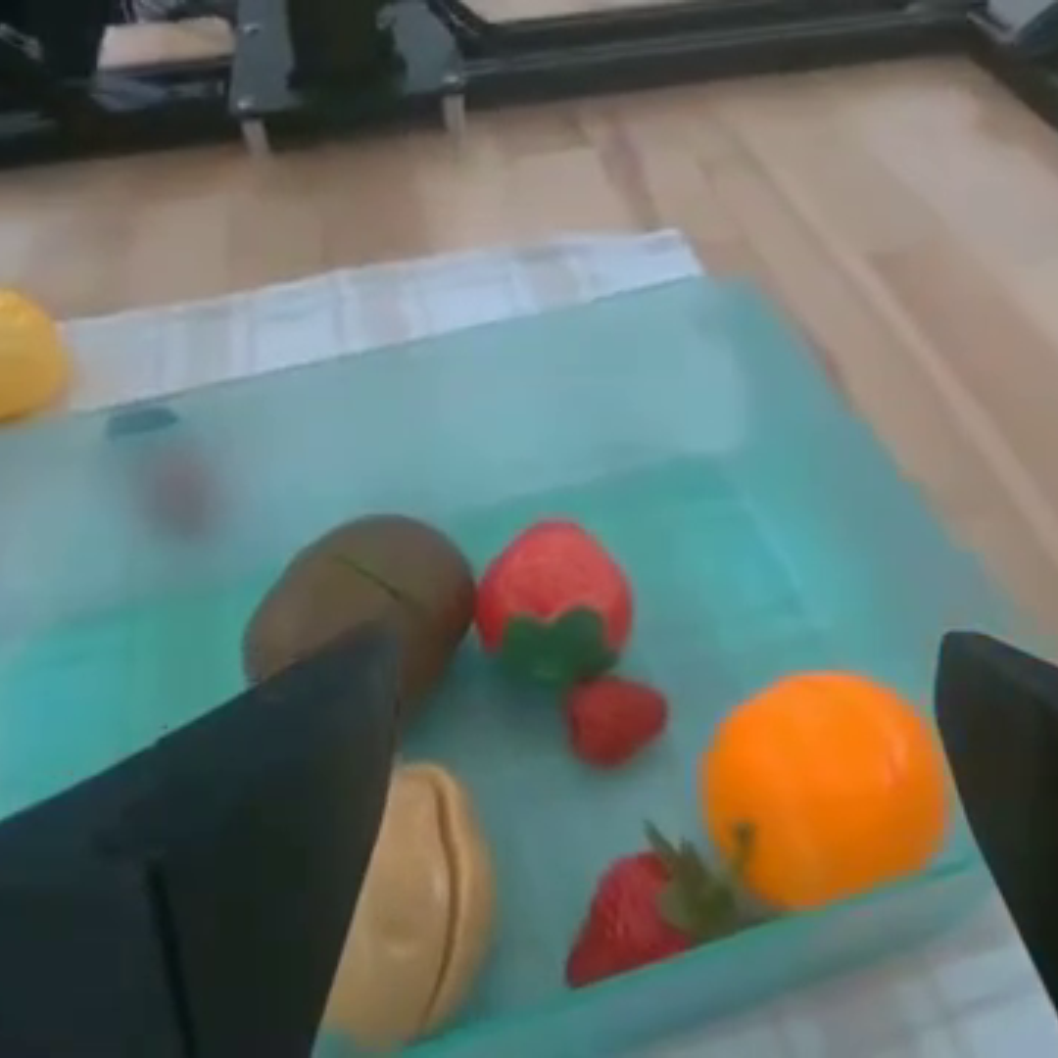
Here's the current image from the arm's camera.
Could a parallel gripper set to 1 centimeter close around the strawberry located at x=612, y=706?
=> No.
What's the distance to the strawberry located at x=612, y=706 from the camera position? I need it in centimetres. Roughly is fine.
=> 25 centimeters.
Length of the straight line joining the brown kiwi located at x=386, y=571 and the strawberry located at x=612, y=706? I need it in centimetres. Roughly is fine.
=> 7 centimeters.
